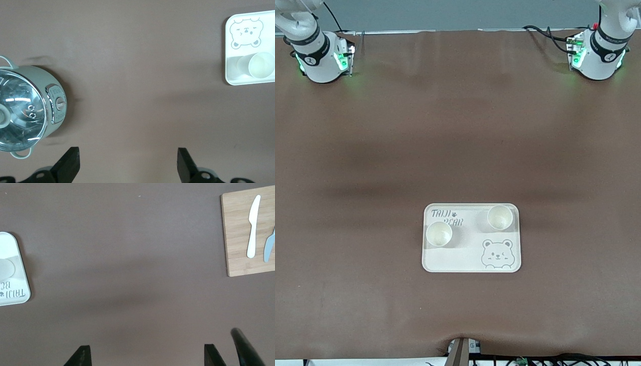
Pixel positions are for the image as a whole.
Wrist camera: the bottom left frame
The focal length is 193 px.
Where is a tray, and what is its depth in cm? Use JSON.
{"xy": [12, 256], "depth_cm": 57.9}
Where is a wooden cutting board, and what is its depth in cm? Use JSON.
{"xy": [238, 237], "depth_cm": 54.8}
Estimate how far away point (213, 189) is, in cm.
53.8
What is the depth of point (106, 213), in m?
0.55
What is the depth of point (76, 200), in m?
0.55
